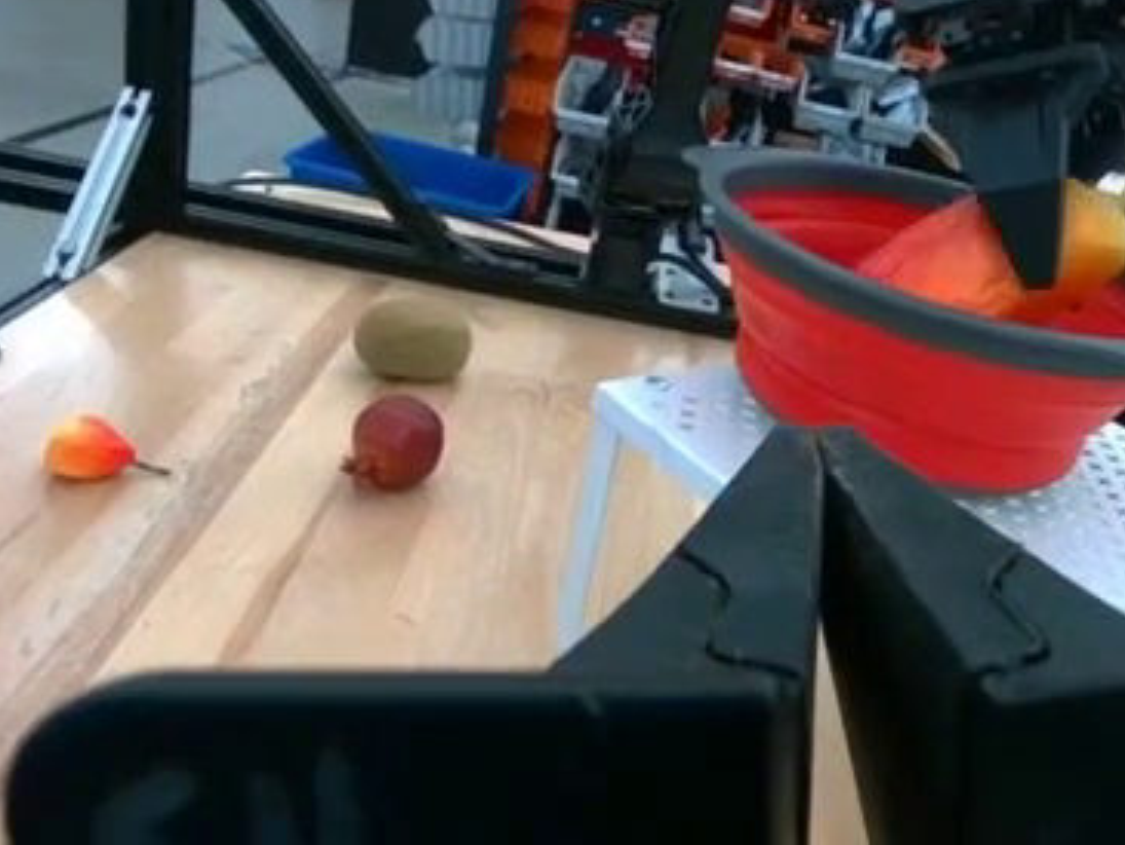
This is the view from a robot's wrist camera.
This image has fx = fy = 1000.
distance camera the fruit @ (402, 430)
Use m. 0.510 meters
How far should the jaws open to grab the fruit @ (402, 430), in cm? 4.4 centimeters
